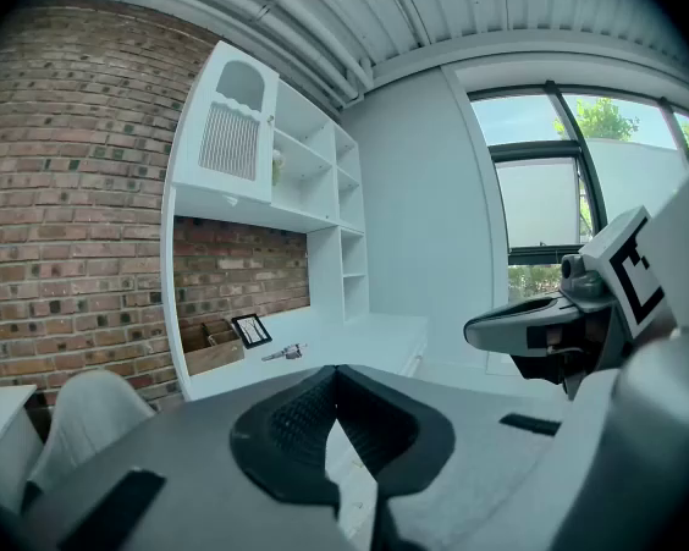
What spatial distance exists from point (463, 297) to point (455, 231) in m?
0.430

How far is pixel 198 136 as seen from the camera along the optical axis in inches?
13.32

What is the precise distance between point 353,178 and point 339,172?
139 mm

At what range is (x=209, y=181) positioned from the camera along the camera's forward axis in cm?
38.2

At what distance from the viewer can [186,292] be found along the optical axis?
574 mm

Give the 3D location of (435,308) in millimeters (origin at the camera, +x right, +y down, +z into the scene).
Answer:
(615, 221, 1178)

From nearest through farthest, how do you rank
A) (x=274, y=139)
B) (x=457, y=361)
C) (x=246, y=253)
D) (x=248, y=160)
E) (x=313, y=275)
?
(x=248, y=160), (x=274, y=139), (x=246, y=253), (x=313, y=275), (x=457, y=361)

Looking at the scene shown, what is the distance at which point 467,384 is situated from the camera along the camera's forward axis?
3.486 feet

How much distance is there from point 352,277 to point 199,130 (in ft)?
3.393

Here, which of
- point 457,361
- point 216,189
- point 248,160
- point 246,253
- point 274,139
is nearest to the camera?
point 216,189

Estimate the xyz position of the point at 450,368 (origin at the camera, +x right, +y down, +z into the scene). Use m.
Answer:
(0.760, 0.657, 1.148)

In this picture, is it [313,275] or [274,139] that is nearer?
[274,139]

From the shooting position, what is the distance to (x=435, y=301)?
3.863 ft

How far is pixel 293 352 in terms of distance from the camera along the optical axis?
56.7 cm

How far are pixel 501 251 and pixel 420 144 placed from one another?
0.927m

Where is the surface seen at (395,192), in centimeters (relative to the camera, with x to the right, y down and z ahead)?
(37.3, -60.3, 126.1)

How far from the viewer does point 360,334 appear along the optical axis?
0.787 meters

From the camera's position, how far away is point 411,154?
1.193 m

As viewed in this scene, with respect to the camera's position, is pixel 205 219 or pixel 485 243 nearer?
pixel 205 219

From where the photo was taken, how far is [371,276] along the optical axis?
4.397 feet

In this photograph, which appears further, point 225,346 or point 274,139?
point 274,139

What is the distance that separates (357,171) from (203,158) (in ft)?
3.226

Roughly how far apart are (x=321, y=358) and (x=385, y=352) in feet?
0.709
